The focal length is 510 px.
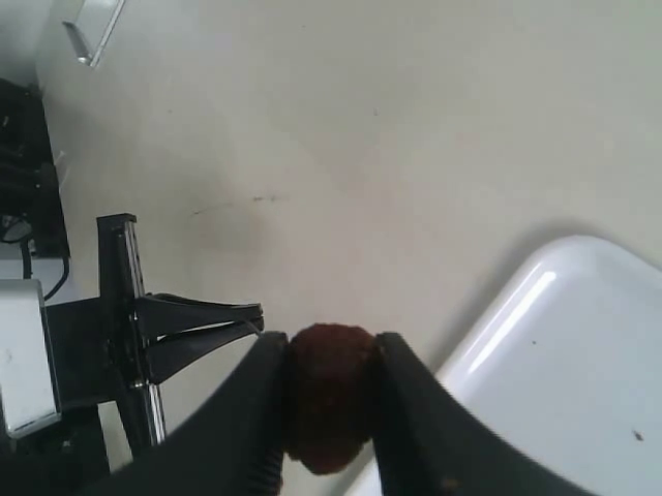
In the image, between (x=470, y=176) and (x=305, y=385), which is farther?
(x=470, y=176)

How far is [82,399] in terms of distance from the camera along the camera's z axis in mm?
279

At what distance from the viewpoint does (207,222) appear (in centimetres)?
54.1

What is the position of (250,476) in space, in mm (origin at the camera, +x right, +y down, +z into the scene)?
(-10, 33, 68)

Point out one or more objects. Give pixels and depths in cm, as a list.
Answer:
- dark reddish-brown date [330, 393]: 10.1 cm

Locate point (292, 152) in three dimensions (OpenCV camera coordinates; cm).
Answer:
(-3.4, -6.8, 46.2)

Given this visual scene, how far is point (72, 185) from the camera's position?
3.102 ft

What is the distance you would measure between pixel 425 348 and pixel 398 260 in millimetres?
61

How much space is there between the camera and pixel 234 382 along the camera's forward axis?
91mm

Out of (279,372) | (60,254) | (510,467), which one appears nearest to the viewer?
(510,467)

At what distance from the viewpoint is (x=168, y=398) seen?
505 mm

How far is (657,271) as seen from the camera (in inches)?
8.91

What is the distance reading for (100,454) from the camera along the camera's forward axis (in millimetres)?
556

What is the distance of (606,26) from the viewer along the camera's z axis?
0.279 meters

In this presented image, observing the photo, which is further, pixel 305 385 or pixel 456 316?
pixel 456 316

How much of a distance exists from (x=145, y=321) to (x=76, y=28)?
49.54 inches

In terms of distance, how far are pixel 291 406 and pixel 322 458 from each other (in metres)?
0.011

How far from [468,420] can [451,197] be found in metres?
0.251
